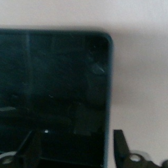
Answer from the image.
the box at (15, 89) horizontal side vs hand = Left.
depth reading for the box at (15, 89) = 336 millimetres.
